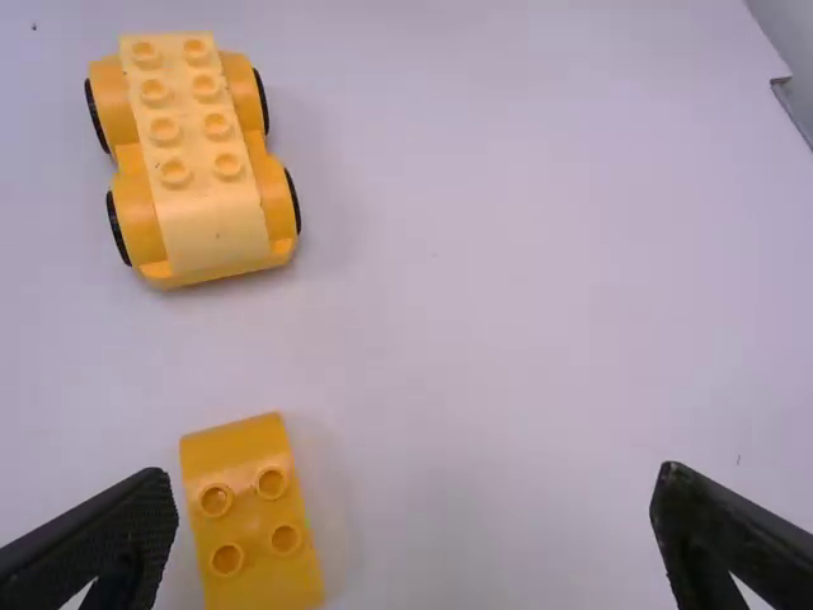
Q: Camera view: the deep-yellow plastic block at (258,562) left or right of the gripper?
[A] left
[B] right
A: [A]
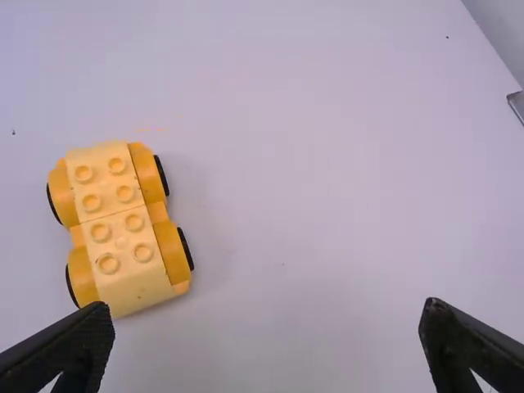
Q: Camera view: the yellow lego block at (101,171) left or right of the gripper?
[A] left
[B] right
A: [A]
